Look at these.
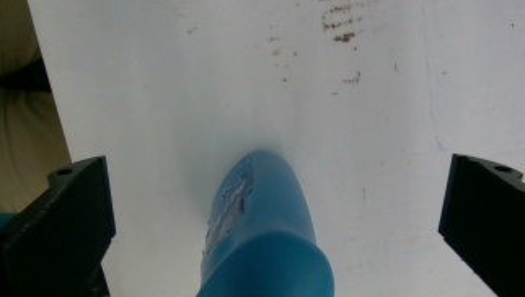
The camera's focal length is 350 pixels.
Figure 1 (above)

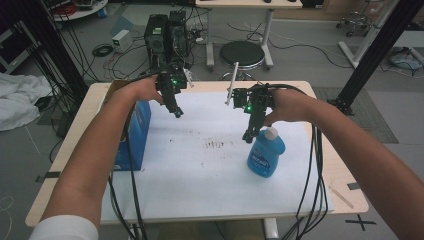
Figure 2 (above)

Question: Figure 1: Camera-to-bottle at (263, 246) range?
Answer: ~5.6 inches

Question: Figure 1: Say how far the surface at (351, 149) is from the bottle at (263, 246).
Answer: ~6.9 inches

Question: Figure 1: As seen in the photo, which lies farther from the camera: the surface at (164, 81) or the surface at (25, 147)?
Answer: the surface at (25, 147)

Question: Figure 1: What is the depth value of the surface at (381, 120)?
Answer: ~11.6 inches

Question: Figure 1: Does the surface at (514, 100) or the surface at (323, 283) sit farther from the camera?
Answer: the surface at (514, 100)

